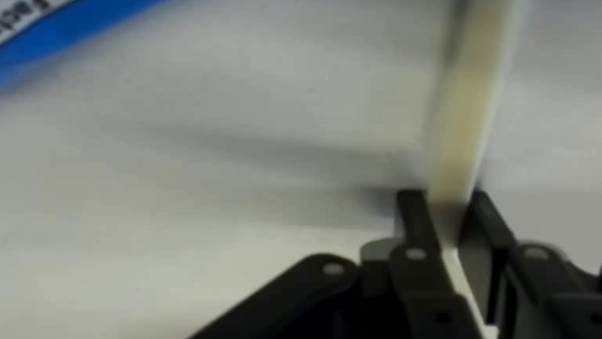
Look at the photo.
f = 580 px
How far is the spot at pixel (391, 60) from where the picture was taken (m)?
0.126
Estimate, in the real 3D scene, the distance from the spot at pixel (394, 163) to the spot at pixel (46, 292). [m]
0.145
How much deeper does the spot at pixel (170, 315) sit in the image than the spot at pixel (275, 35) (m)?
0.121
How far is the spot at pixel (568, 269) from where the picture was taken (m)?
0.120
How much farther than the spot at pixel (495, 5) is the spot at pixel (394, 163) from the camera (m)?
0.043
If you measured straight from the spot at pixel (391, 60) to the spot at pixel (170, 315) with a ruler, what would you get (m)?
0.160
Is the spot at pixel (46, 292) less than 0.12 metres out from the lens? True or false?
False
